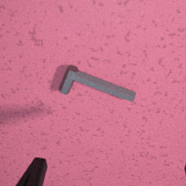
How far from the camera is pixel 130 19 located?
0.13m

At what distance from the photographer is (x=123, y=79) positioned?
0.492ft

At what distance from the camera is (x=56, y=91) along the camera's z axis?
16.0cm

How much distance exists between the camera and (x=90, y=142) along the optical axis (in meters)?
0.19

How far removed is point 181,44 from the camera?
0.435 ft

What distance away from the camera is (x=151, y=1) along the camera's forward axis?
0.12m

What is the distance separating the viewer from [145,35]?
132mm

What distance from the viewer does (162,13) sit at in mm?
123

